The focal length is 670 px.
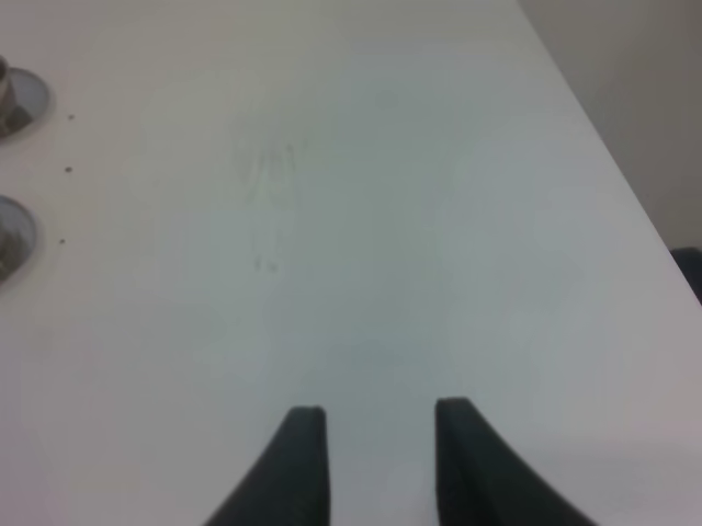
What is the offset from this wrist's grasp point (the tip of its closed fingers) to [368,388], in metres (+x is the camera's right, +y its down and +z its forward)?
(0.007, 0.049, 0.301)

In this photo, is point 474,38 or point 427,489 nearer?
point 427,489

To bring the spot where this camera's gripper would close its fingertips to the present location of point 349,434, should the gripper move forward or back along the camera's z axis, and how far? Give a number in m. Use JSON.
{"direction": "forward", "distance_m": 0.281}

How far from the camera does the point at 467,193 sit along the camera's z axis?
0.53 meters

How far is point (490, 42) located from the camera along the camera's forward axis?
0.66m

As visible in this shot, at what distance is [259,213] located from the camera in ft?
1.66

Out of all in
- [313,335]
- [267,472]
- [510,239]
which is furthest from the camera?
[510,239]

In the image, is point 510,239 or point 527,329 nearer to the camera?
point 527,329

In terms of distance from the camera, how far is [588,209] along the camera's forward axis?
20.81 inches

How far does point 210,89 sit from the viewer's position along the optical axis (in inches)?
23.27

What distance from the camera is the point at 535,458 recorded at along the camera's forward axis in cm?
39.9

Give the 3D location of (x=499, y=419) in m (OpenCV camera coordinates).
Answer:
(0.090, 0.096, 0.413)

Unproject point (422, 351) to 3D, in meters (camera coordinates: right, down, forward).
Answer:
(0.046, 0.057, 0.439)

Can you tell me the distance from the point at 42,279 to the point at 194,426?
6.14 inches

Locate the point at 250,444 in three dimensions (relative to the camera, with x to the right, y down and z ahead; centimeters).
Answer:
(-6.0, 10.6, 39.4)

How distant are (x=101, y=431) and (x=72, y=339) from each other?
7.0 centimetres

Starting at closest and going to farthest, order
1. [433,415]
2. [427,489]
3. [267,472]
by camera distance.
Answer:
[267,472] < [427,489] < [433,415]

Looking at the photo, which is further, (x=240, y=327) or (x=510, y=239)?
(x=510, y=239)

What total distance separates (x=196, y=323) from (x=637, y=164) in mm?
819

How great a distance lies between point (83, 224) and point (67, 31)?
0.812 feet

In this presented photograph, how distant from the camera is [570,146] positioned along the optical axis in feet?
1.88

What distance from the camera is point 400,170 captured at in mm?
543

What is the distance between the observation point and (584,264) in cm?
49.4

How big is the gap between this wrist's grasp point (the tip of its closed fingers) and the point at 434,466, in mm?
290

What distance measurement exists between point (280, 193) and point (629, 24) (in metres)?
0.56

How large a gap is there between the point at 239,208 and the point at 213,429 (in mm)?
177

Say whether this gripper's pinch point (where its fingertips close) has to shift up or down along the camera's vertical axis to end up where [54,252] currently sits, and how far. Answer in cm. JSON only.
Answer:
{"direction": "up", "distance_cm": 3.8}
